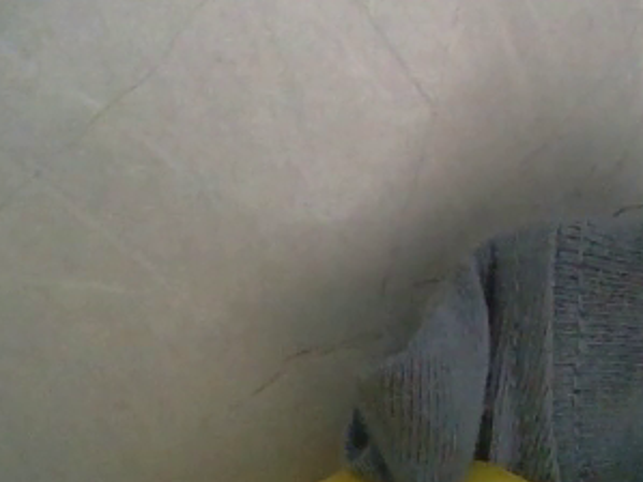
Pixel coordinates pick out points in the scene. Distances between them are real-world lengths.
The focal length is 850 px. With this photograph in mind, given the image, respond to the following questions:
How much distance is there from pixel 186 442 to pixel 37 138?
34 millimetres

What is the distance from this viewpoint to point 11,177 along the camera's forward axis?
2.85 inches

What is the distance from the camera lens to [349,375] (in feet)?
0.31

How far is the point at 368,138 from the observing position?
86mm

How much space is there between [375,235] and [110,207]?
2.8 centimetres

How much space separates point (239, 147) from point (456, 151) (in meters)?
0.03

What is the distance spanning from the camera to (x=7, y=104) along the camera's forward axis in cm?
7.0

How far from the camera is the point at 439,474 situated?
8.1 cm

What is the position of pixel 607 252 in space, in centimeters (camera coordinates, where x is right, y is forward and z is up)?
(3.2, 9.2, -0.1)

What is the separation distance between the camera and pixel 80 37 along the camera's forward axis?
71mm

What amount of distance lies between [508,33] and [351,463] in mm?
49

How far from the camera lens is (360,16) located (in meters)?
0.08

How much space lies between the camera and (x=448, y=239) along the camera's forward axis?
95 mm

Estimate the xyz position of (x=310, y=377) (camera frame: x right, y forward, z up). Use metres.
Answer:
(-0.001, 0.092, -0.015)

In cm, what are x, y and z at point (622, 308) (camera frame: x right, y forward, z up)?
(3.4, 9.1, -0.8)

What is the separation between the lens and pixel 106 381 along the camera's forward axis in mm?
82

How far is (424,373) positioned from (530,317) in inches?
0.68

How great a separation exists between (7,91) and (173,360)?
30mm
